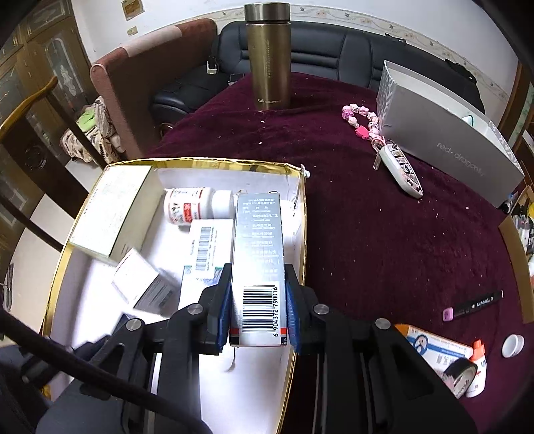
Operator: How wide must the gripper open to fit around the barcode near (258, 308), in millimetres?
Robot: 15 millimetres.
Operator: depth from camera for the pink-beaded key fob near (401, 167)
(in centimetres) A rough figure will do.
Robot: 19 centimetres.
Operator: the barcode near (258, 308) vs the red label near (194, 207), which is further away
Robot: The red label.
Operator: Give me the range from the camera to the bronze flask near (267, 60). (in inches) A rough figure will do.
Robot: 9 inches.
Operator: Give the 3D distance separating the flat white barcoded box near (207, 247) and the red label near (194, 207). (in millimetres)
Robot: 40 millimetres.
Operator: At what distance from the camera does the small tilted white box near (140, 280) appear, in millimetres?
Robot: 121 millimetres.
